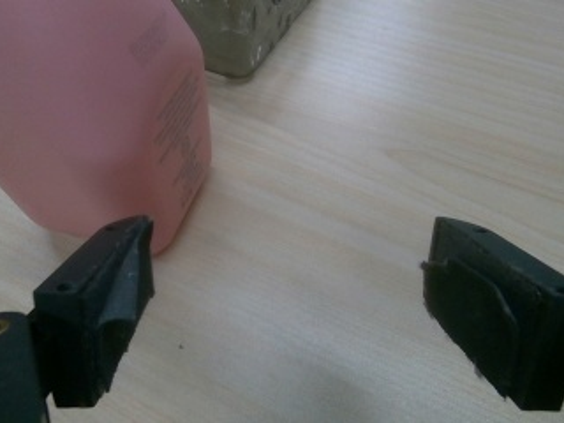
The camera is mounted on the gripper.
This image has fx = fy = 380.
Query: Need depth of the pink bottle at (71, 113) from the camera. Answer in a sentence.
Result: The pink bottle at (71, 113) lies at roughly 0.096 metres from the camera.
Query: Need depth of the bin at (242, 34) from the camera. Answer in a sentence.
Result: The bin at (242, 34) lies at roughly 0.200 metres from the camera.
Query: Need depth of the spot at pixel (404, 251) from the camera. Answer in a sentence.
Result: The spot at pixel (404, 251) lies at roughly 0.173 metres from the camera.
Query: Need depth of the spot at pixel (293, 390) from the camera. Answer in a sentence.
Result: The spot at pixel (293, 390) lies at roughly 0.136 metres from the camera.
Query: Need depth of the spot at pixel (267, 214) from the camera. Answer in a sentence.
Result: The spot at pixel (267, 214) lies at roughly 0.177 metres from the camera.
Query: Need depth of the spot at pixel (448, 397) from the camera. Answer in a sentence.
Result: The spot at pixel (448, 397) lies at roughly 0.141 metres from the camera.
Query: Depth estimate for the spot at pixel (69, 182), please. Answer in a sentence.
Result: From the viewpoint of this photo, the spot at pixel (69, 182) is 0.113 metres away.
